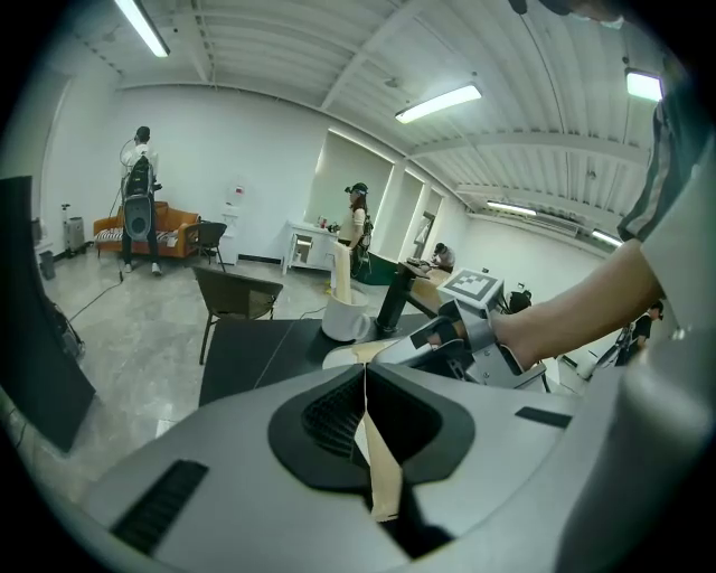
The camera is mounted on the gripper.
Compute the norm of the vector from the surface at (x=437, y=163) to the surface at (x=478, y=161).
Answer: They're about 0.97 m apart.
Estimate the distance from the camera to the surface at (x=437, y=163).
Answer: Roughly 3.14 m.
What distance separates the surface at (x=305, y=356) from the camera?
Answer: The depth is 0.28 m.
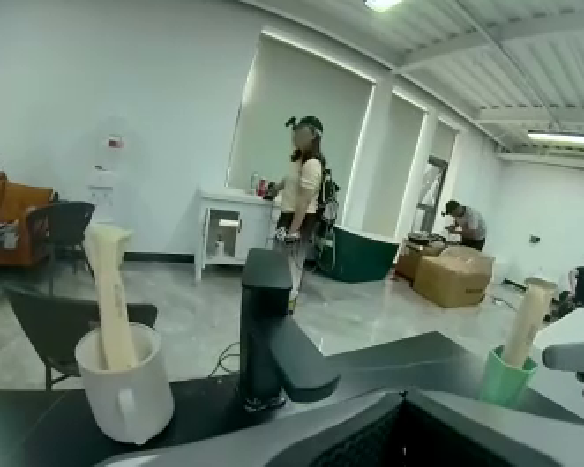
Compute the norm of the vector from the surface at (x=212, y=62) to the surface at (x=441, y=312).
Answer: They're about 3.53 m apart.
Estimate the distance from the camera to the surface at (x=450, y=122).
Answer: Roughly 3.70 m.
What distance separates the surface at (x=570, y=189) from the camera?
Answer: The depth is 2.75 m.
